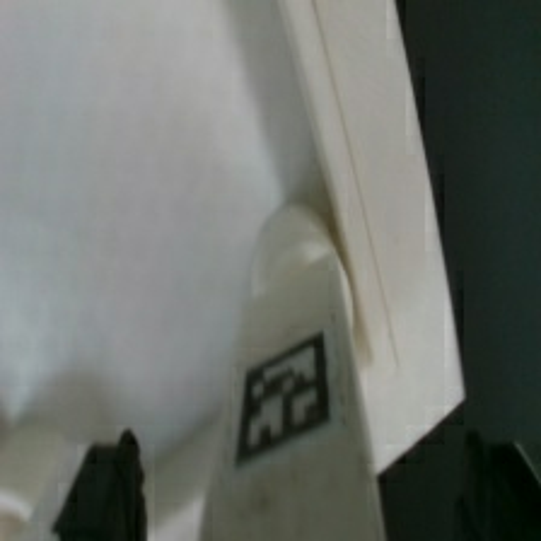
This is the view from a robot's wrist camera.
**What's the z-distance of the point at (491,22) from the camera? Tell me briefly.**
It's roughly 0.144 m from the lens.

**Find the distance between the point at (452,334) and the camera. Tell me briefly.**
Approximately 0.137 m.

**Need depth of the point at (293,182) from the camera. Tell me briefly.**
Somewhere near 0.147 m.

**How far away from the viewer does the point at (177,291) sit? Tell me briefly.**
That's 0.152 m.

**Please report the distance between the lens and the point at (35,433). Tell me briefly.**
About 0.158 m from the camera.

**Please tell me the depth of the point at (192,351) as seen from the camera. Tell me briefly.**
Roughly 0.158 m.

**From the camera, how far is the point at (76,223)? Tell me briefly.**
0.143 m or so.

